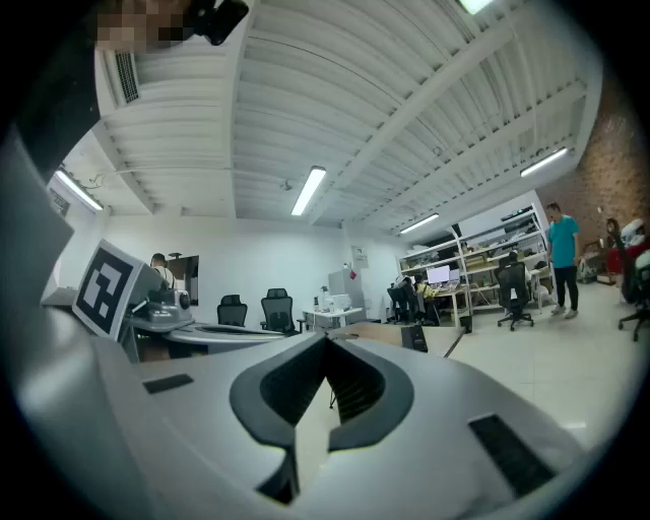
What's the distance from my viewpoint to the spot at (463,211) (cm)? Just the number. 298.3
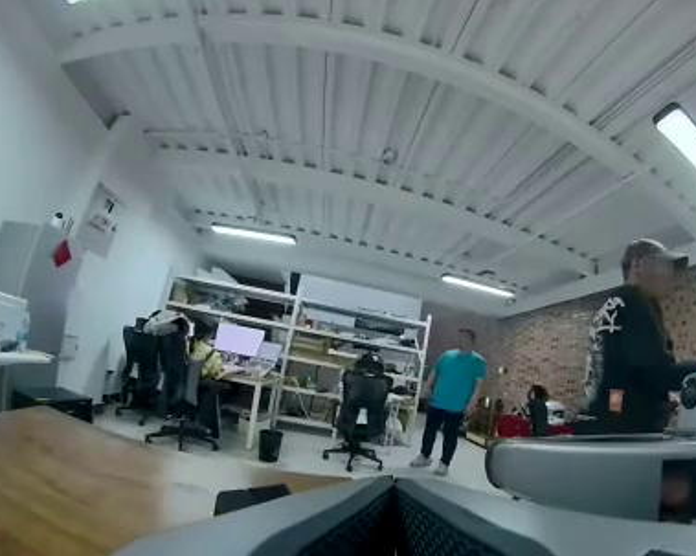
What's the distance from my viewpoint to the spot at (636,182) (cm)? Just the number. 143.6
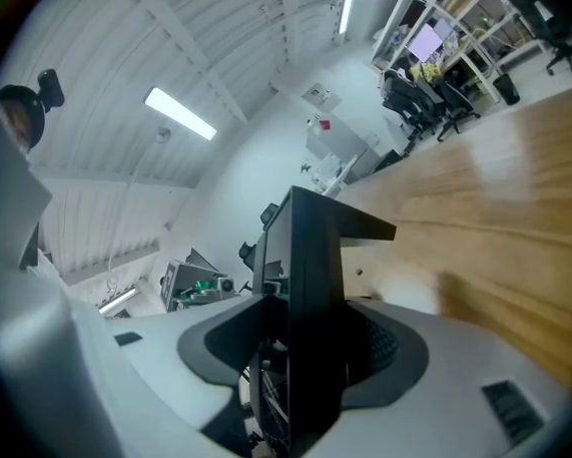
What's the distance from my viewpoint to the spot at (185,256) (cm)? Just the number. 290.8
